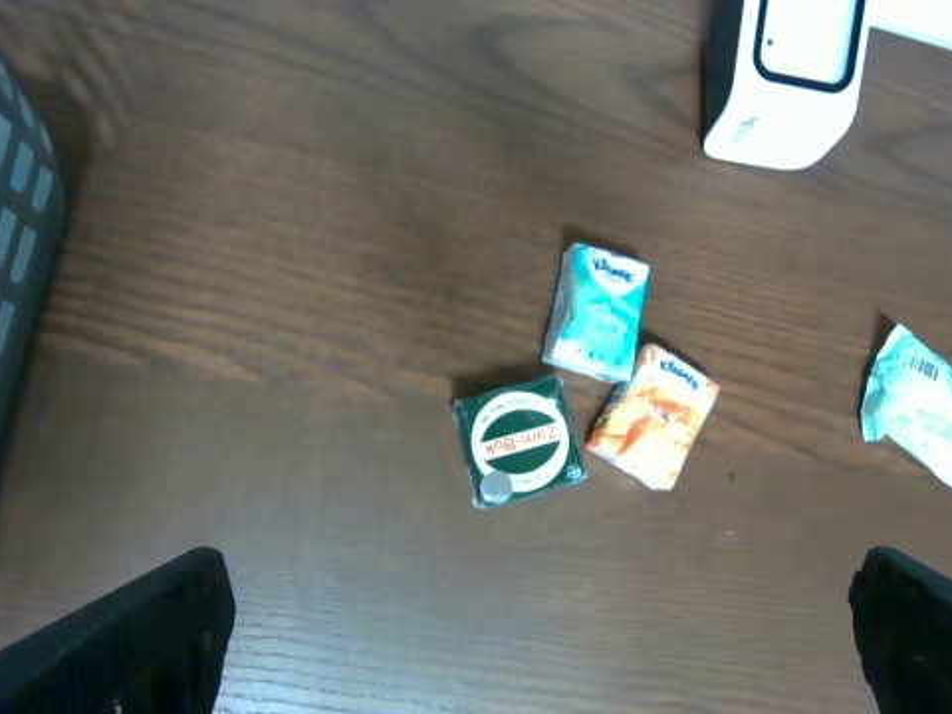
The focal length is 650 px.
How far across, left or right, is the tissue packet at <595, 320> from the jaws? Looks like 1.3 inches to the right.
If I wanted my jaws lined up with the orange packet at <647, 427>, how far would I slide sideways? It comes to 2.5 inches to the right.
How far forward must the end effector still travel before its fingertips draw even with the orange packet at <647, 427>? It's 9.7 inches.
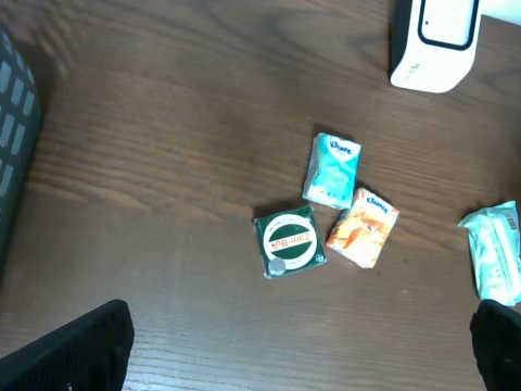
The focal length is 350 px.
How far across, left or right, is the tissue packet at <490, 224> from the jaws? Looks like 8.9 inches to the right.
How far forward must the end effector still travel before its fingertips draw even with the tissue packet at <490, 224>? It's 11.4 inches.
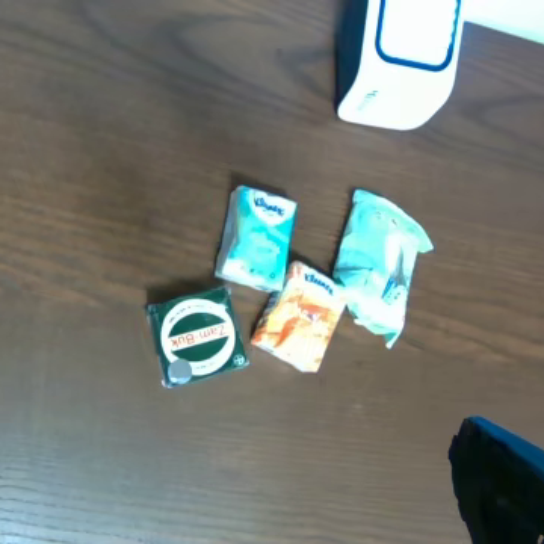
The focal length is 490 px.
How far across, left or right, is the tissue packet at <383, 241> from the jaws? Looks like 5.5 inches to the right.
How far forward must the end effector still travel before its fingertips draw even with the orange packet at <302, 312>? It's 10.0 inches.
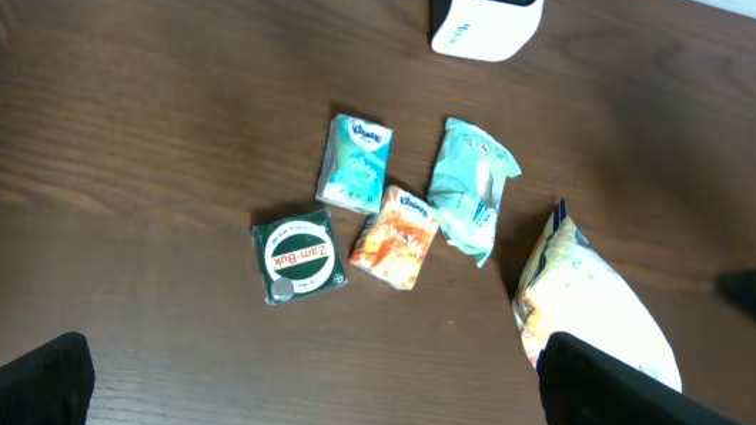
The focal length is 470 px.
How far across, left or right, is the tissue packet at <474, 167> from the jaws? Looks like 5.5 inches to the right.
How far forward must the end effector still travel before its fingertips draw even with the snack bag at <398, 233>? It's 10.0 inches.
